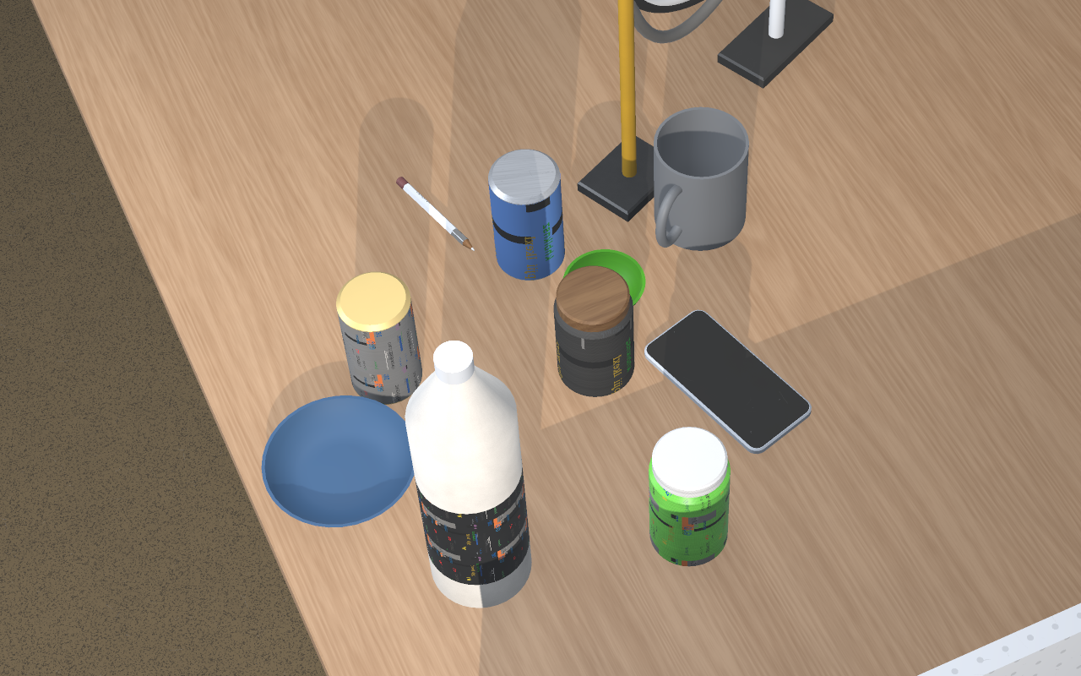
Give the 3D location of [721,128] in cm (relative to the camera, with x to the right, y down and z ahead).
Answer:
(17.1, -19.8, 207.8)

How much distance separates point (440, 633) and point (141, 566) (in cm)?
109.4

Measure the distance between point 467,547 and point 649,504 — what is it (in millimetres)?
168

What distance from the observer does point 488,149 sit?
218.9 centimetres

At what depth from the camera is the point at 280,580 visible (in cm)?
285.4

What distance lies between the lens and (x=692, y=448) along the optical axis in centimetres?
182.1

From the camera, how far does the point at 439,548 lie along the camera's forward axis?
1.83 m

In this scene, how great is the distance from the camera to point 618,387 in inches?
78.74

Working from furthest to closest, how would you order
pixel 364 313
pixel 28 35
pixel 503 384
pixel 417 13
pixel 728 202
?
pixel 28 35, pixel 417 13, pixel 728 202, pixel 364 313, pixel 503 384

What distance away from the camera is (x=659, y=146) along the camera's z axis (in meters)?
2.07

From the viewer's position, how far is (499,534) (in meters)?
1.80

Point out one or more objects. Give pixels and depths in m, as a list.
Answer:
- can [527,214]: 2.004 m
- jar [689,496]: 1.806 m

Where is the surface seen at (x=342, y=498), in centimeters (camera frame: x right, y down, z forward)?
(-17.6, 14.3, 195.3)

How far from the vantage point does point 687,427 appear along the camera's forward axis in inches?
72.15

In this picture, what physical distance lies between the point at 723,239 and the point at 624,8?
26.5 cm

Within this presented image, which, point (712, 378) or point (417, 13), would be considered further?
point (417, 13)

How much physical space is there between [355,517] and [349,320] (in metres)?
0.17
